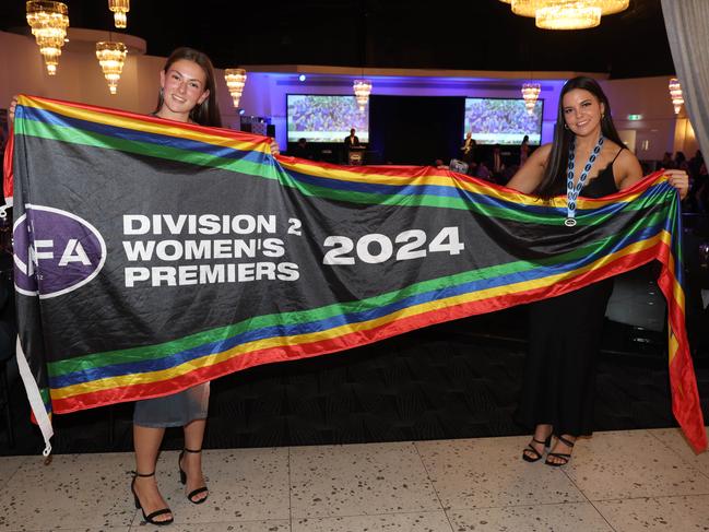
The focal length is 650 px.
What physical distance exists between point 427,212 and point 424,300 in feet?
1.19

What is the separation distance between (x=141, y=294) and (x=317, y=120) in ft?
50.6

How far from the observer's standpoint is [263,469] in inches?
109

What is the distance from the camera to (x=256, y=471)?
276 centimetres

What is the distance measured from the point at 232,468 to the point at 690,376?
196 centimetres

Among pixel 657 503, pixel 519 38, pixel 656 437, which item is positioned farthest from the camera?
pixel 519 38

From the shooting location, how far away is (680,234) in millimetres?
2738

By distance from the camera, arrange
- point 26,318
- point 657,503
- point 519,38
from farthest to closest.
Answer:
point 519,38
point 657,503
point 26,318

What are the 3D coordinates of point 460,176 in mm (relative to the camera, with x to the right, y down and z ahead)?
(433, -366, 2643)

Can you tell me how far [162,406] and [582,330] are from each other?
68.6 inches

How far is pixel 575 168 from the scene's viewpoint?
9.01 feet

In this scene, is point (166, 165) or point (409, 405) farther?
point (409, 405)

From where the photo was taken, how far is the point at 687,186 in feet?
8.79

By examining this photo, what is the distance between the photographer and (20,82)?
34.5 feet

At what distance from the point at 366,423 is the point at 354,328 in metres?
0.91

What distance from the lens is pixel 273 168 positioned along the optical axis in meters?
2.41

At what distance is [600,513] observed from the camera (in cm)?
246

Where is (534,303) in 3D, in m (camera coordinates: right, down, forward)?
(0.79, 0.16, 2.85)

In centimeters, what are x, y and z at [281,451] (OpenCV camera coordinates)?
(-33, 85, 296)

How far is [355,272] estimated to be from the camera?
8.44ft

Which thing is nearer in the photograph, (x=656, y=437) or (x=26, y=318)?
(x=26, y=318)

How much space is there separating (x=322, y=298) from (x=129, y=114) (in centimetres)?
97

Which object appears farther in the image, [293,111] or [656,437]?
[293,111]
